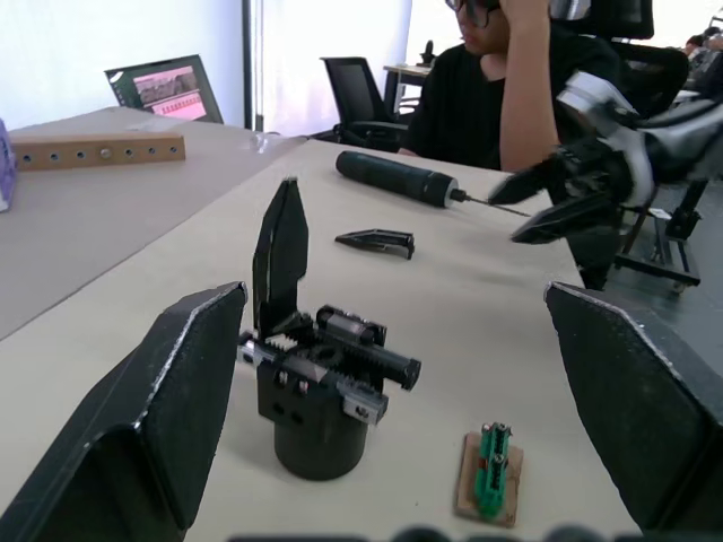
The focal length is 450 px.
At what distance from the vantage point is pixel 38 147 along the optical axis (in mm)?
505

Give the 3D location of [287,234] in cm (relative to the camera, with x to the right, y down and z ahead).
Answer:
(-3.0, -1.3, 18.6)

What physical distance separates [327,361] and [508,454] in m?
0.112

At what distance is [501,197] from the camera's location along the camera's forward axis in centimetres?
41.8

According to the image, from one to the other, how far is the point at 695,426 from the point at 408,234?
369 millimetres

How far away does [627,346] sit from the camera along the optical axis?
0.241 feet

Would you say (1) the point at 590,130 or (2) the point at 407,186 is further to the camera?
(2) the point at 407,186

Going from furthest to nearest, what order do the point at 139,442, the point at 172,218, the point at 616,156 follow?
the point at 172,218 → the point at 616,156 → the point at 139,442

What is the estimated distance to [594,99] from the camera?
35.2 cm

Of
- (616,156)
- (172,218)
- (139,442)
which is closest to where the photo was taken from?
(139,442)

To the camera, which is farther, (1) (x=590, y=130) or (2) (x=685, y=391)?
(1) (x=590, y=130)

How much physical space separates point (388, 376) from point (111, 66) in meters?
1.025

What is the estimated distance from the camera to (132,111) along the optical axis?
0.815 metres

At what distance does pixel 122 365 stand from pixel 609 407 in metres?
0.080

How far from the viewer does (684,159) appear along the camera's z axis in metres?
0.336

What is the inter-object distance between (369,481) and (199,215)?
0.335m

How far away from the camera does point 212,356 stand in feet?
0.266

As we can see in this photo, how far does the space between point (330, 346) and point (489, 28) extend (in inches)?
30.49

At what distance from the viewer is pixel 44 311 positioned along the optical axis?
12.04 inches

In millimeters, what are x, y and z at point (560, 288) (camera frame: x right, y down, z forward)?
(42, 5, 94)

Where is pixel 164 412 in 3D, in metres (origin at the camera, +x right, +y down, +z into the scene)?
(-0.028, 0.021, 0.064)

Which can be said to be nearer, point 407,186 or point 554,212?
point 554,212

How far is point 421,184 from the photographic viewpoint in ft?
1.813
